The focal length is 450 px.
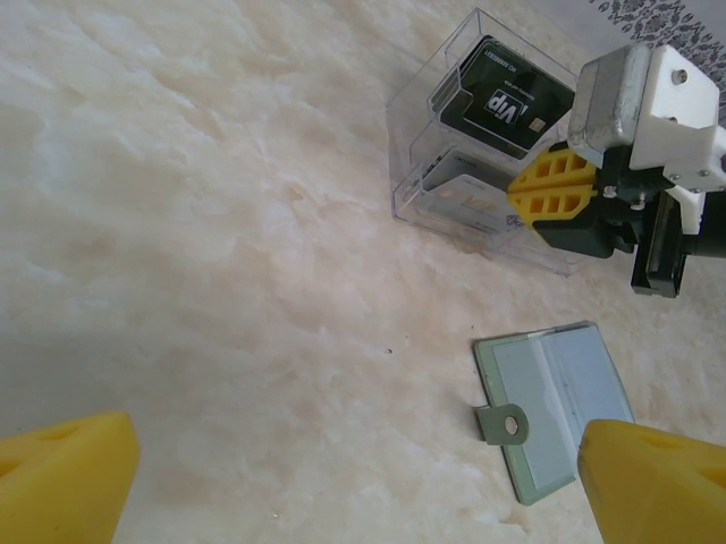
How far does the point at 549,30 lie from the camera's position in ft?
1.983

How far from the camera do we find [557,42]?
1.976 feet

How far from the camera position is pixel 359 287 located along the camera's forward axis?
27.0 cm

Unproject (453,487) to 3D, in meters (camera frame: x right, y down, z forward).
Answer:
(0.056, 0.121, 0.253)

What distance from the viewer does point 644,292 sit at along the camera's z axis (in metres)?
0.232

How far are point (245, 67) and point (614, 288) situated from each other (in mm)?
391

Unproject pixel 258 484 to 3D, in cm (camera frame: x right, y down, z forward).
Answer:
(-4.3, 9.3, 19.8)

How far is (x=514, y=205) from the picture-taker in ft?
0.920

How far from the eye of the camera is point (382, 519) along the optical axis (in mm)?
224

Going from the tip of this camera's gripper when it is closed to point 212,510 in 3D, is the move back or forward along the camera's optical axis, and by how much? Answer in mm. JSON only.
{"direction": "forward", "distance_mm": 91}

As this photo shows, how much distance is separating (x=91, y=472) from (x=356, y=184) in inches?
9.69

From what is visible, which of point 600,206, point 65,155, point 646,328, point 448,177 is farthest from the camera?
point 646,328

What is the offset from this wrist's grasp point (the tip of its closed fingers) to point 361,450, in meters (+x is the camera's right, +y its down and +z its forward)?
(0.002, 0.057, 0.138)

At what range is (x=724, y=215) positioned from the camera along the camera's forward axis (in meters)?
0.202

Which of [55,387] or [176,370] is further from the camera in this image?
[176,370]

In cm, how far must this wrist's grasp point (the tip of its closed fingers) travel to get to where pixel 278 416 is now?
13.1

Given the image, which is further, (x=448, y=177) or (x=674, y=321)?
(x=674, y=321)

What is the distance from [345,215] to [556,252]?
223 mm

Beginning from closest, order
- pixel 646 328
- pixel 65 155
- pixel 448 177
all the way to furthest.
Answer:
1. pixel 65 155
2. pixel 448 177
3. pixel 646 328

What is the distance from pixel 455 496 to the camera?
0.826 feet

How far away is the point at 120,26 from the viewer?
0.246 metres

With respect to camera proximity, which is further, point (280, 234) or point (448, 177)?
point (448, 177)

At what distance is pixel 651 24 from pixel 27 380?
33.96 inches

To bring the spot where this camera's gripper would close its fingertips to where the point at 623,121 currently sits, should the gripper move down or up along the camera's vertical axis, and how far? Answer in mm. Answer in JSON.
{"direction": "up", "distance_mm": 94}

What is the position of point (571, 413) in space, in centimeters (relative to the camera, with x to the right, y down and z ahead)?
(15.7, 10.0, 32.2)

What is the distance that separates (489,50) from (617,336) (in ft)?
0.947

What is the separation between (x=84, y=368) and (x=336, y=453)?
121 millimetres
